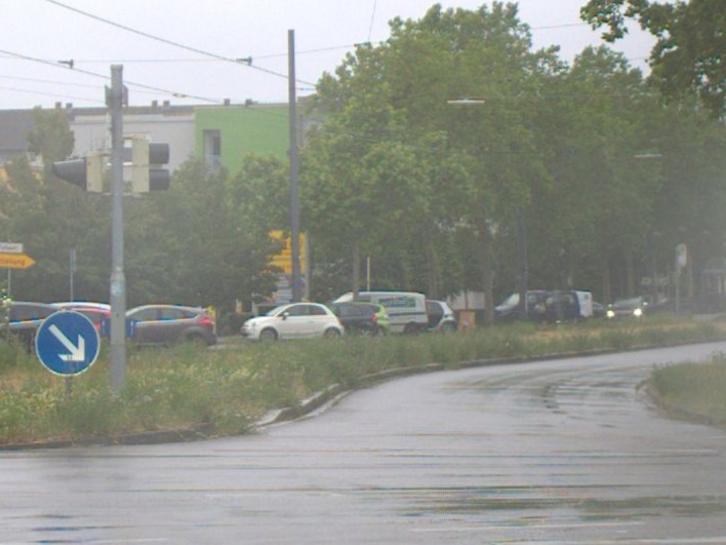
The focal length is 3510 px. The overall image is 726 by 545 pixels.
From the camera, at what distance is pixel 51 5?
3196 cm

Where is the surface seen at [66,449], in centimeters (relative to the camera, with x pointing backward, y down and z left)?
(-3081, 154, 261)

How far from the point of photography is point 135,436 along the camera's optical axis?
31.6 metres

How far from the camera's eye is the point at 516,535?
20142mm

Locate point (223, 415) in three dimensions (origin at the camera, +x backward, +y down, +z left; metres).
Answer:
(-33.47, 1.35, 1.33)

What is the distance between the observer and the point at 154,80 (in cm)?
3584

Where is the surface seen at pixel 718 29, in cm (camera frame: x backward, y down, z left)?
(-5548, -378, -557)

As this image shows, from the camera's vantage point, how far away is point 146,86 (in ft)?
117

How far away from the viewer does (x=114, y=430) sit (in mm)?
31575

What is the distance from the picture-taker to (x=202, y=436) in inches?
1273

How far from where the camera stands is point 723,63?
55.6 meters

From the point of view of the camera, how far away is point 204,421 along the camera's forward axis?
32.8m
